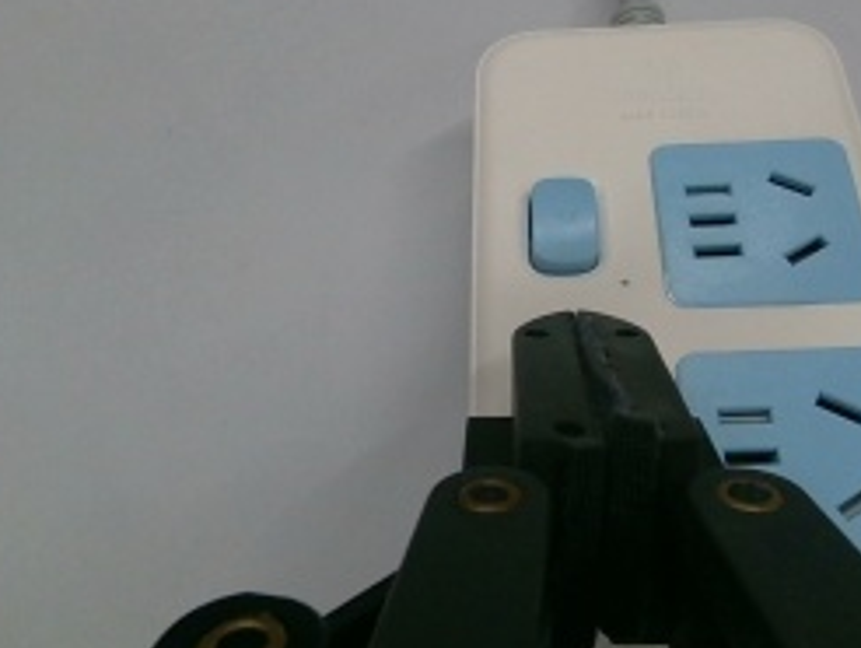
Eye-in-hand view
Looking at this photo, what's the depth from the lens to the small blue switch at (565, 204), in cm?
12.8cm
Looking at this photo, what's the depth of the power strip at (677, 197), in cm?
13.0cm
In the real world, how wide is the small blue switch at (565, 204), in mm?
11mm
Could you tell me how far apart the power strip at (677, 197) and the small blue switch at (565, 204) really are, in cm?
1.9cm
